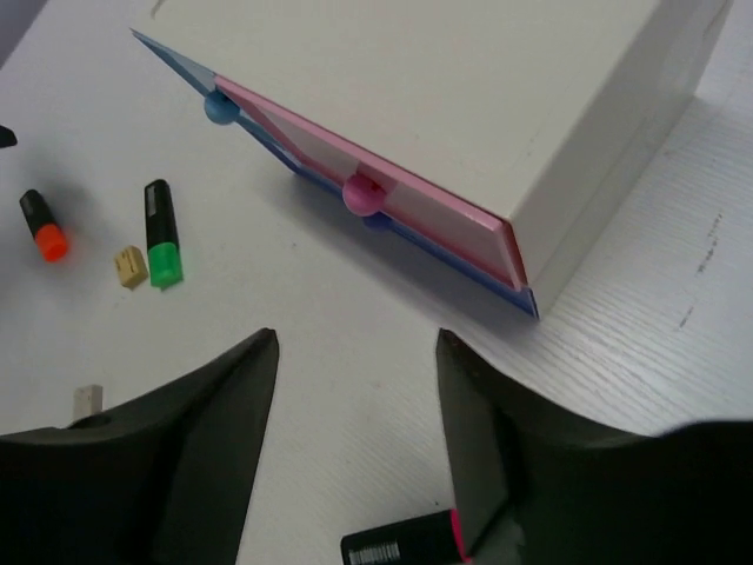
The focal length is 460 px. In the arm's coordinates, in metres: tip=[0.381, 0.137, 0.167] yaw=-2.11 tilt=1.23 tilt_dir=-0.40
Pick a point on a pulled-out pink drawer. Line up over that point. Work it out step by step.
Pulled-out pink drawer: pixel (472, 226)
Going straight down, the gripper lands at: (453, 389)
Offset right in the image ≈ 0.039 m
Offset up in the image ≈ 0.035 m
Image right, in the arm's axes = (cos(yaw), sin(yaw)) = (cos(-2.11), sin(-2.11)) = (-0.513, -0.858)
Image up, in the arm's axes = (-sin(yaw), cos(yaw)) = (0.858, -0.513)
Move = offset right × image right + offset up × image up = 0.039 × (-0.513, -0.858) + 0.035 × (0.858, -0.513) = (0.010, -0.051) m
New position = tip + move = (0.381, 0.137) + (0.010, -0.051) = (0.391, 0.086) m
Length of the move = √(0.010² + (-0.051)²) = 0.052 m
Lined up to begin with (within 0.02 m)? 0.052 ≥ 0.02, so no
